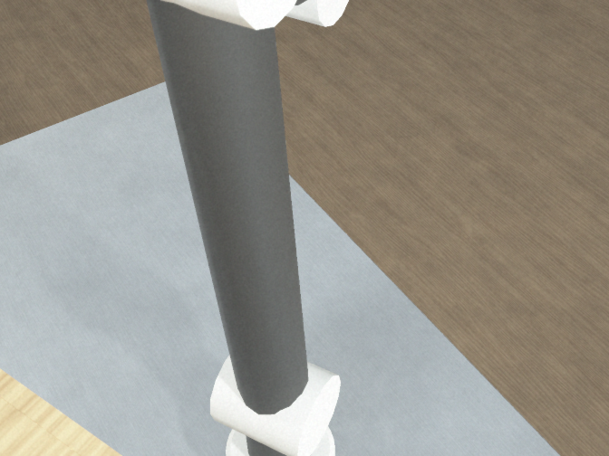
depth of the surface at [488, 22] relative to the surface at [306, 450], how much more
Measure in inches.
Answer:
65.2
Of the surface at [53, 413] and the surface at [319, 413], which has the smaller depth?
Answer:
surface at [53, 413]
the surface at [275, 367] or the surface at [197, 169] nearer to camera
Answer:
surface at [197, 169]
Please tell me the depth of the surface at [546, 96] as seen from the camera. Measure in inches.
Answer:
78.8
